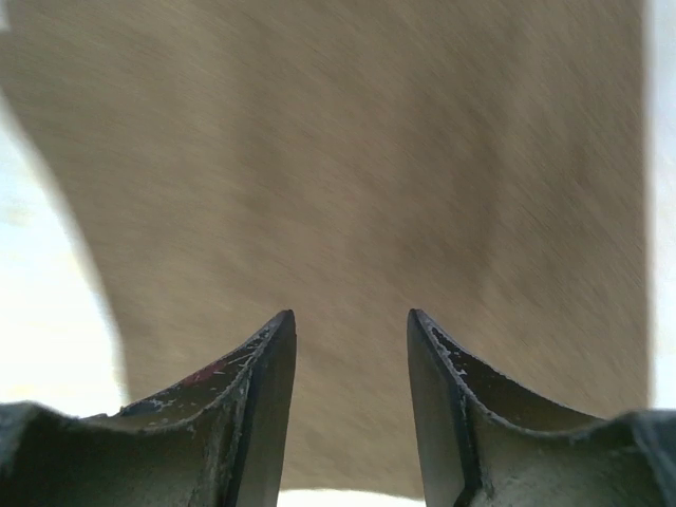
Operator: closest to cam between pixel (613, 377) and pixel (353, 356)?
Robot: Pixel (613, 377)
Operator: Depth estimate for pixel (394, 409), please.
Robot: Around 209 mm
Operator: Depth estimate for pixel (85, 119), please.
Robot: Around 221 mm
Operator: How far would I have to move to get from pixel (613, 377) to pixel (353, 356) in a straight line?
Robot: Around 107 mm
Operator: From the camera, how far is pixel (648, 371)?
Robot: Around 168 mm
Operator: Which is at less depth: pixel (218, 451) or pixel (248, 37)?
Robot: Pixel (218, 451)
